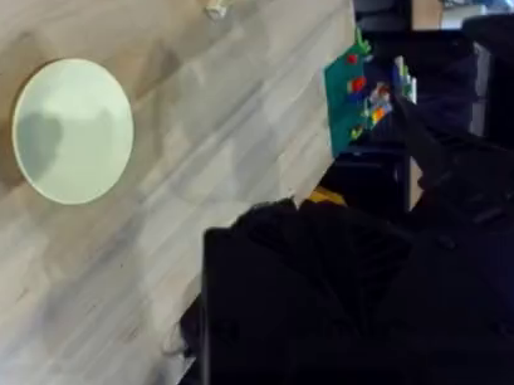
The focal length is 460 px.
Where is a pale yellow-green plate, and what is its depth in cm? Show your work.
Position in the image: (72, 121)
Edges: (72, 59), (72, 203)
Apparent size = 203 - 59 = 144 px
True size ≈ 11.2 cm
Depth = focal length × true size / apparent size = 460 × 11.2 / 144 = 35.8 cm
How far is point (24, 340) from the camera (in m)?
0.357
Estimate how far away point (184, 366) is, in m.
0.527
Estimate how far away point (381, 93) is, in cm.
77.4
